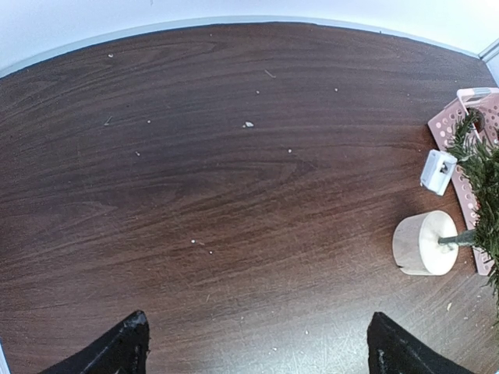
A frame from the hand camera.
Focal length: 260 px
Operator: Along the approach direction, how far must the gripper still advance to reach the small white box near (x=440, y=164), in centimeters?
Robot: 7.2 centimeters
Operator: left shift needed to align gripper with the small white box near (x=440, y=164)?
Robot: no
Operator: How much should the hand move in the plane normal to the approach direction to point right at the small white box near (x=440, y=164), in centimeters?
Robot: 11.6 centimeters right; 4.8 centimeters up
